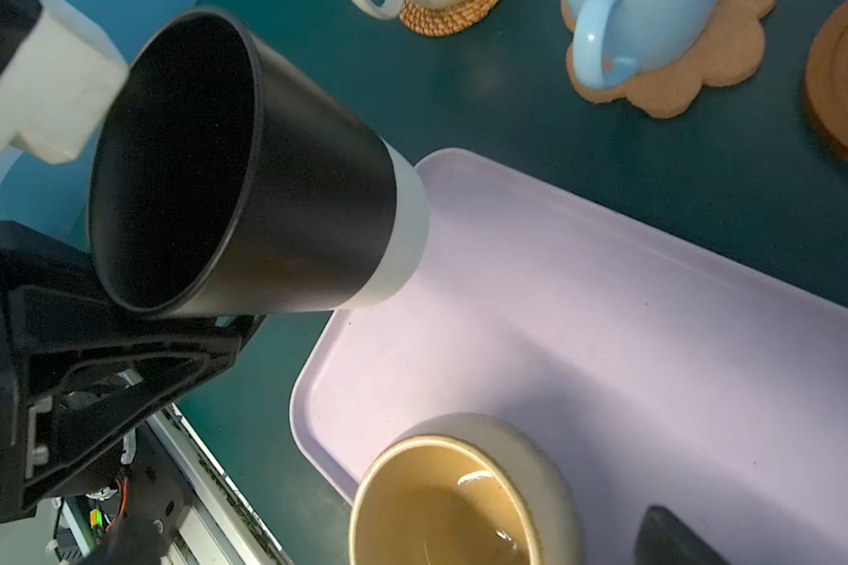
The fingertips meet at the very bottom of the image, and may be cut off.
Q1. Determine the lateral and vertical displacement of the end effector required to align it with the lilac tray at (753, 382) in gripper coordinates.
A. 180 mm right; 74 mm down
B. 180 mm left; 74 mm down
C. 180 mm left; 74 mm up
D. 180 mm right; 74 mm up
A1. A

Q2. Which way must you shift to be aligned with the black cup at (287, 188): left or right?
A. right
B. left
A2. B

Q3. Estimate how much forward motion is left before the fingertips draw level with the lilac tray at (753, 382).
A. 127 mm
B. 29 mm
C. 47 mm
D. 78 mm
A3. A

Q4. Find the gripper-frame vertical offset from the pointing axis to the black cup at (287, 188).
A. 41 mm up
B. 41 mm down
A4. A

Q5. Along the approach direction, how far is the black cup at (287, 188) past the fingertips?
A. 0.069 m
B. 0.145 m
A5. A

